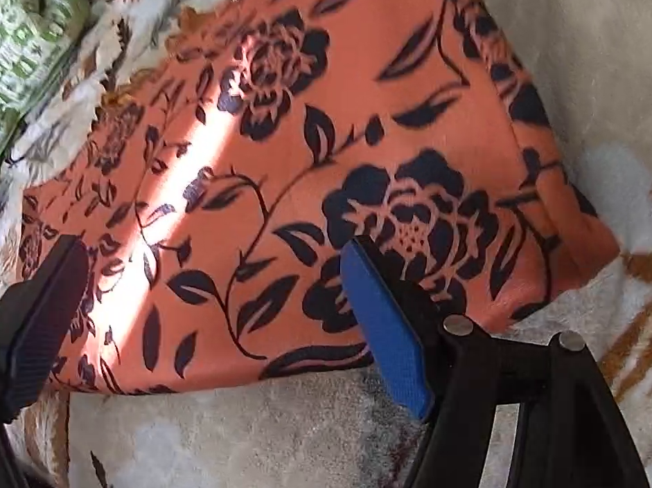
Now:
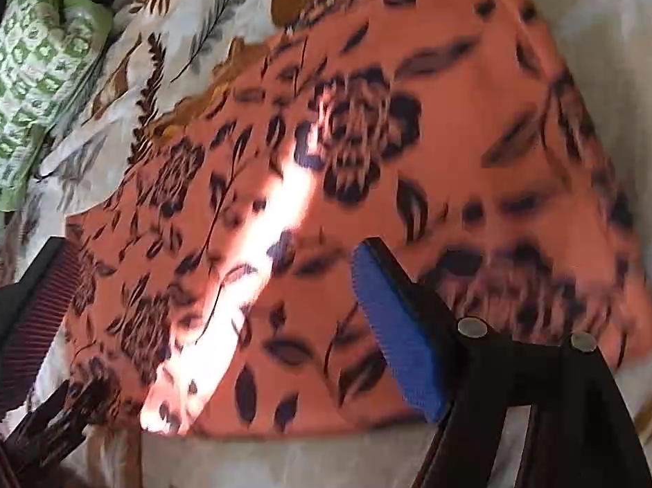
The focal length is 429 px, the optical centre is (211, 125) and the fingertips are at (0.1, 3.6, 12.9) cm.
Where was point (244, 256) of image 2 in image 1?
[164, 198]
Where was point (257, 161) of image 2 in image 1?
[186, 110]
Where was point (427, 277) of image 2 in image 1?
[333, 202]
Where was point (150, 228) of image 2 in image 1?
[91, 187]
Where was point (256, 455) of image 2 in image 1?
[166, 412]
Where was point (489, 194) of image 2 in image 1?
[389, 110]
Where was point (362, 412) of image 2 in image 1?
[260, 353]
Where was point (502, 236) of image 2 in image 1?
[402, 150]
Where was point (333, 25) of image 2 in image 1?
out of view
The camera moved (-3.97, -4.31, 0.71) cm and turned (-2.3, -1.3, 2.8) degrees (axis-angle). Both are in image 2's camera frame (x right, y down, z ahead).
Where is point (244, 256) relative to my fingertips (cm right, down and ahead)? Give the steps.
Same point in image 1: (164, 198)
Lens distortion: small
Without the rotation = (164, 198) rotated by (2.3, 1.3, -2.8) degrees = (177, 182)
Shift in y = 182 − 256 = -74 px
Pixels from centre = 182 − 125 = 57 px
Depth = (focal length × move down − pixels from centre × move ahead) ÷ shift = (429 × (-4.31) − 57 × 0.71) ÷ (-74) = (-1848.99 − 40.47) ÷ (-74) = -1889.46 ÷ (-74) = 25.5 cm
Right of the camera ≈ 2.0 cm
Down from the camera ≈ 8.1 cm
Offset = (right, down, depth) − fingertips = (2.0, 8.1, 25.5) − (0.1, 3.6, 12.9) = (1.9, 4.5, 12.6) cm
If I closed now, would that point be between the fingertips? no
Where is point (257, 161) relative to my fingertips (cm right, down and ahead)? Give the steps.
Same point in image 1: (186, 110)
Lens distortion: small
Without the rotation = (186, 110) rotated by (2.3, 1.3, -2.8) degrees = (195, 94)
Shift in y = 94 − 161 = -67 px
Pixels from centre = 94 − 125 = -31 px
Depth = (focal length × move down − pixels from centre × move ahead) ÷ shift = (429 × (-4.31) − (-31) × 0.71) ÷ (-67) = (-1848.99 − (-22.01)) ÷ (-67) = -1826.98 ÷ (-67) = 27.3 cm
Right of the camera = (x − centre x) × depth ÷ focal length = (257 − 211) × 27.3 ÷ 429 = 2.9 cm
Down from the camera = (y − centre y) × depth ÷ focal length = (161 − 125) × 27.3 ÷ 429 = 2.3 cm
Offset = (right, down, depth) − fingertips = (2.9, 2.3, 27.3) − (0.1, 3.6, 12.9) = (2.8, -1.3, 14.4) cm
If I closed now, would that point be between the fingertips? no
